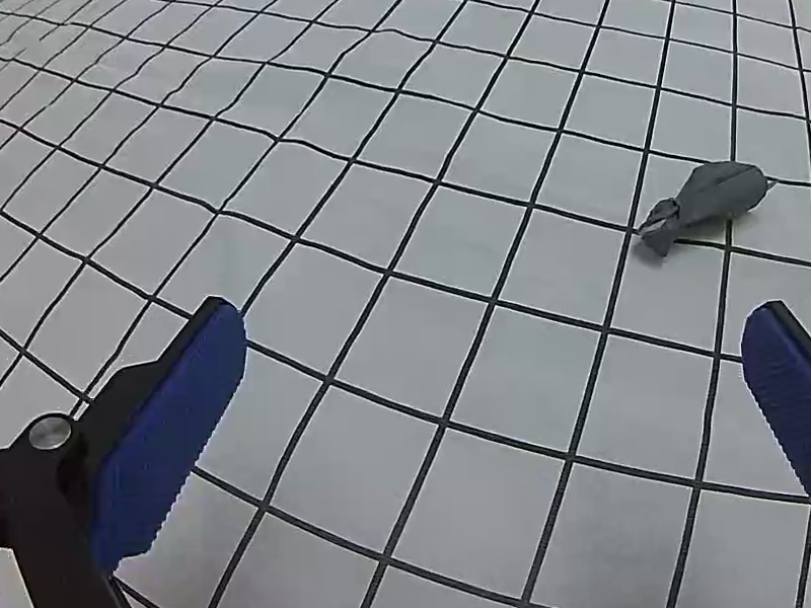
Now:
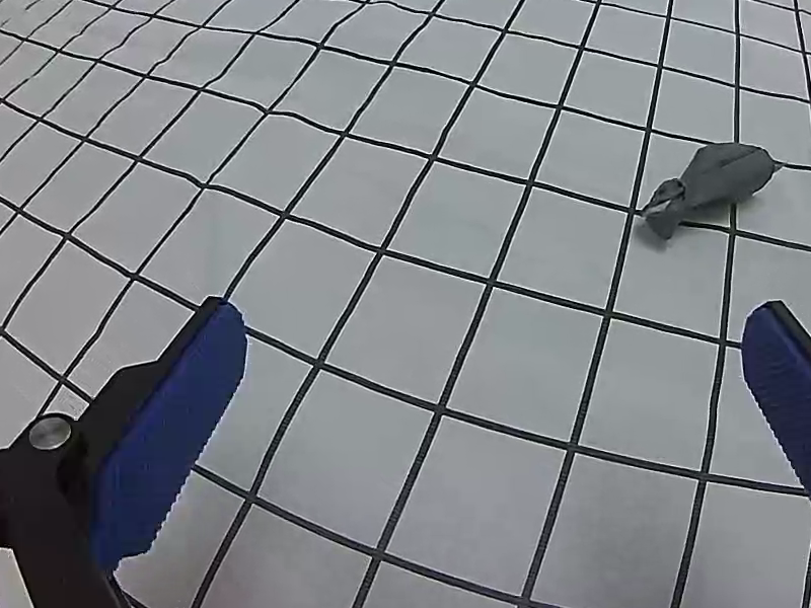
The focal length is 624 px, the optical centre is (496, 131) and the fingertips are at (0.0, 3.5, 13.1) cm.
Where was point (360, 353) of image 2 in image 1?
[368, 369]
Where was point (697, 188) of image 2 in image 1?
[693, 206]
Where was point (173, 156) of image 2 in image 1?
[188, 183]
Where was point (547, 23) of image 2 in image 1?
[548, 48]
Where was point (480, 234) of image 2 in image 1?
[482, 255]
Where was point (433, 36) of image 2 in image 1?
[437, 64]
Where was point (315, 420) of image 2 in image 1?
[325, 432]
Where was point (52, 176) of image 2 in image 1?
[70, 203]
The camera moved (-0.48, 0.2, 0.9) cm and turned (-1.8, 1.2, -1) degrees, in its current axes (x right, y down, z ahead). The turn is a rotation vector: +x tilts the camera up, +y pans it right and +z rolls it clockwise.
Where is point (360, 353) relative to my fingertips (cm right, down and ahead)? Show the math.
Same point in image 1: (368, 369)
Lens distortion: too large to triangulate
Depth ≈ 17.8 cm
Right of the camera ≈ -4.1 cm
Down from the camera ≈ 6.7 cm
From the fingertips = (right, down, depth) - fingertips = (-4.1, 6.7, 17.8) - (0.0, 3.5, 13.1) = (-4.1, 3.2, 4.7) cm
Would the fingertips close on that exact spot? no
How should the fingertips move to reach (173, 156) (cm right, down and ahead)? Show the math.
Same point in image 1: (188, 183)
Lens distortion: too large to triangulate
Depth ≈ 23.2 cm
Right of the camera ≈ -13.3 cm
Down from the camera ≈ 1.0 cm
From the fingertips = (right, down, depth) - fingertips = (-13.3, 1.0, 23.2) - (0.0, 3.5, 13.1) = (-13.3, -2.5, 10.1) cm
Would the fingertips close on that exact spot? no
